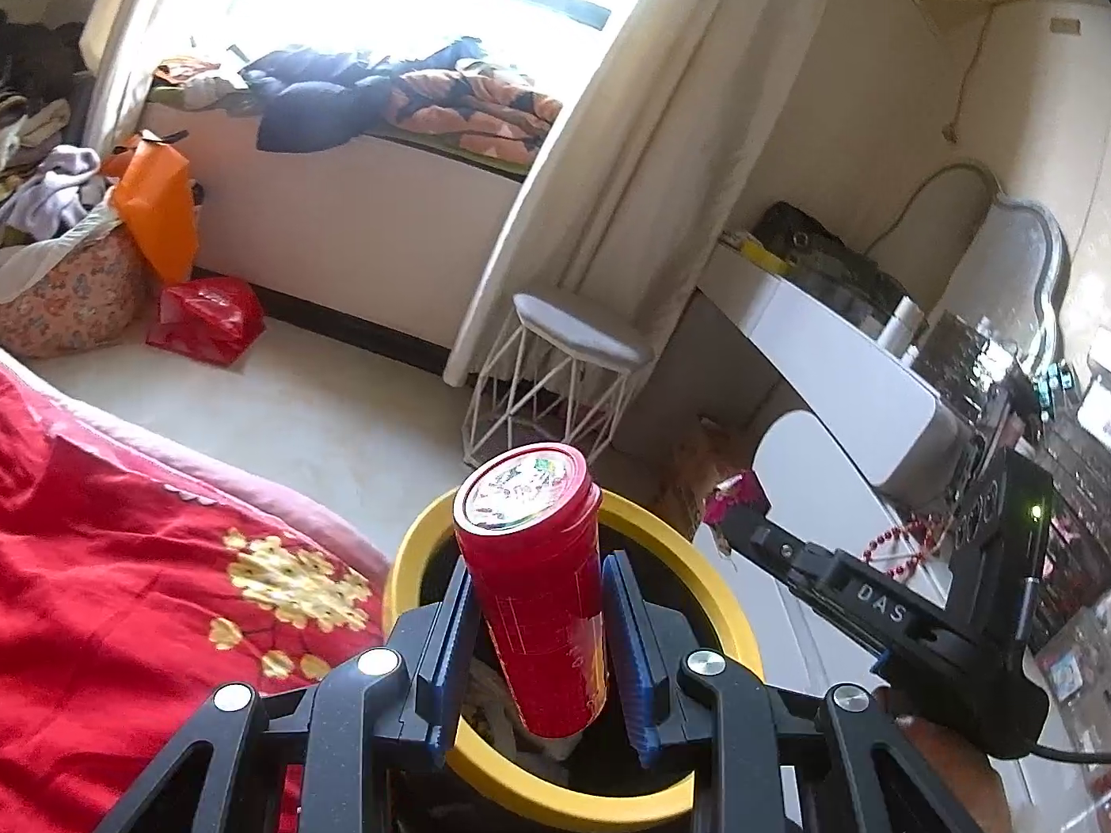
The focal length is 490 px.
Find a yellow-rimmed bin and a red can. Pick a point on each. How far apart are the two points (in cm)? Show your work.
Yellow-rimmed bin: at (718, 587), depth ≈ 37.2 cm
Red can: at (536, 587), depth ≈ 9.8 cm
Gap in the image plane ≈ 17.1 cm
Depth gap = 37.2 − 9.8 = 27.4 cm
Distance = √(gap in the image plane² + depth gap²) = √(17.1² + 27.4²) = 32.3 cm
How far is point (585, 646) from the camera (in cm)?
11.4
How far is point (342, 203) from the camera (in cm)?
118.7
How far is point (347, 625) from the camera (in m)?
0.254
